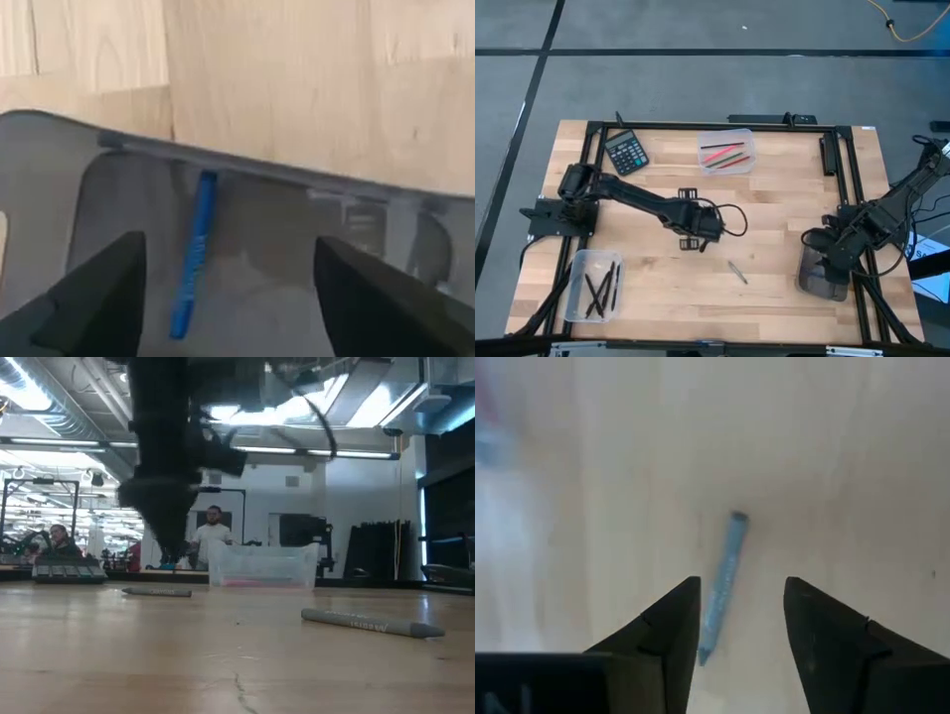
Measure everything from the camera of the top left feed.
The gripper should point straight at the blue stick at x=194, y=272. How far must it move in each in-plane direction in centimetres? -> 0.9 cm to the left; 6.5 cm down
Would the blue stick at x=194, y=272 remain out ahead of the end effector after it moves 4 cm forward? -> yep
